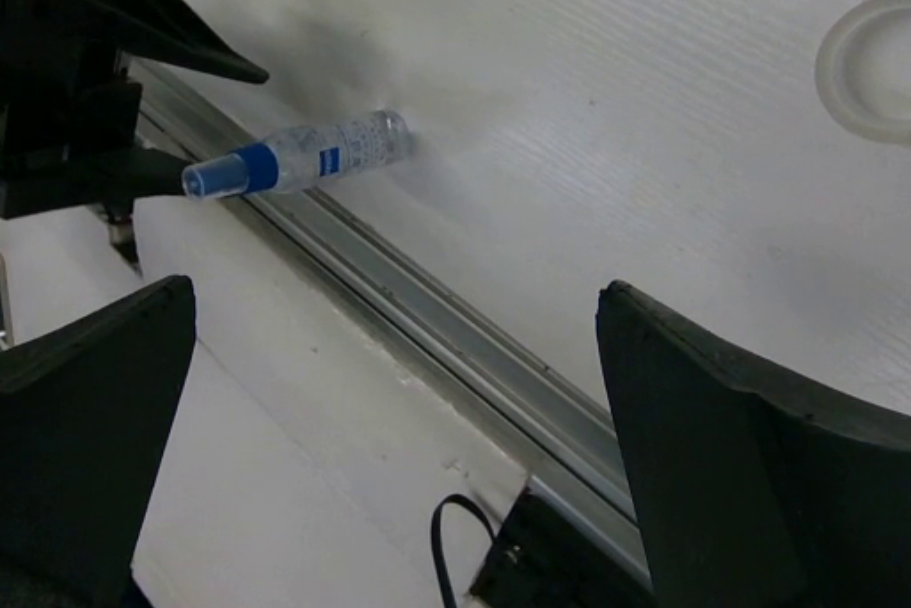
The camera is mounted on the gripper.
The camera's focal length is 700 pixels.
Wider than 43 millimetres? I mean the bottle. Answer yes or no.

No.

How far away does the bottle sit from the point where this was shot?

About 340 millimetres.

